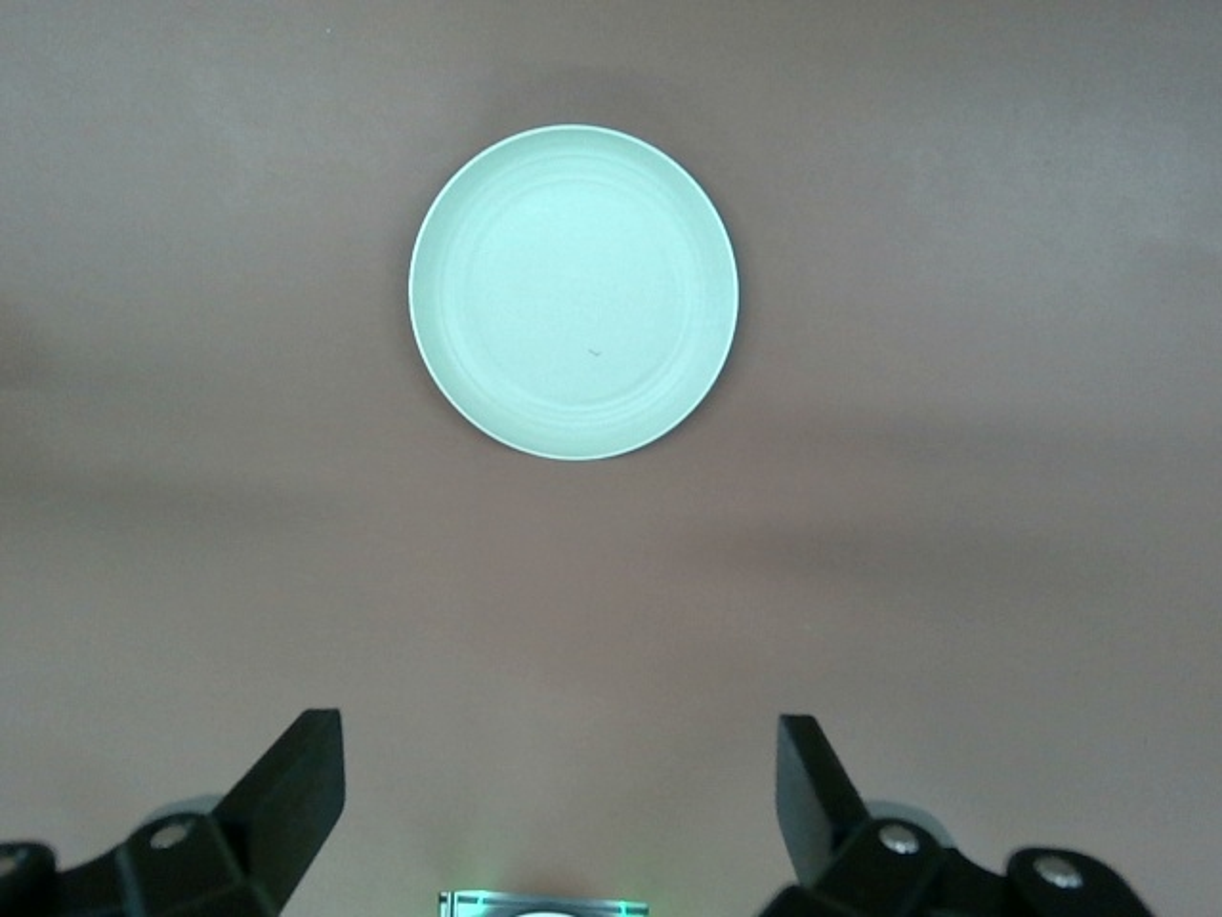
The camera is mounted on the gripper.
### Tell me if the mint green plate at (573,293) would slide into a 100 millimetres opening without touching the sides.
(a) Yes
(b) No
b

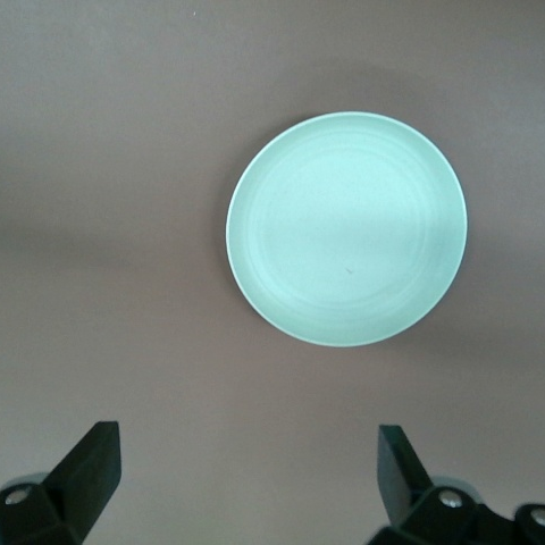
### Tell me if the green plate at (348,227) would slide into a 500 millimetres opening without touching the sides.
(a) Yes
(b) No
a

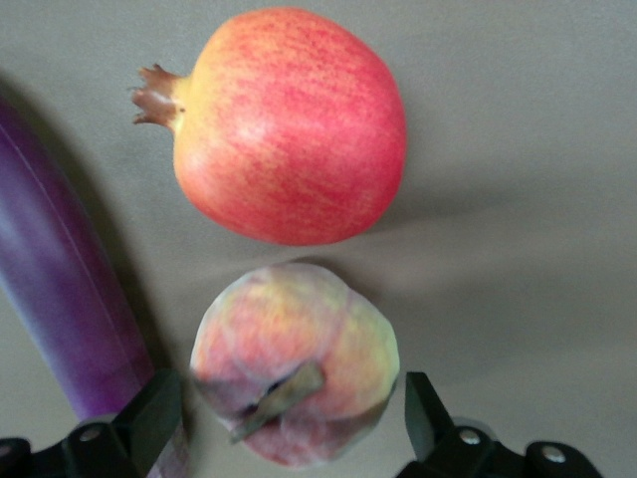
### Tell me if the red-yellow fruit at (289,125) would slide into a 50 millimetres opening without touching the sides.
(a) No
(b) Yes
a

